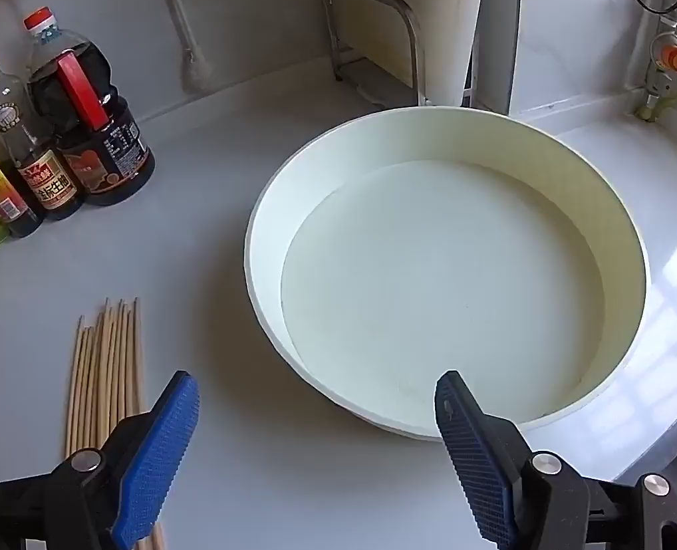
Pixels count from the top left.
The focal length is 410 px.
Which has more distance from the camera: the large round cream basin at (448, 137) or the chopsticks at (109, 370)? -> The large round cream basin
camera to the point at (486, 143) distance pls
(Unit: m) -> About 0.36m
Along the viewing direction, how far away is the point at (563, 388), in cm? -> About 24cm
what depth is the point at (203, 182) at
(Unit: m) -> About 0.45m
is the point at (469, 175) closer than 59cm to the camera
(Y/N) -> Y
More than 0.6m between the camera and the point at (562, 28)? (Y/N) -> N
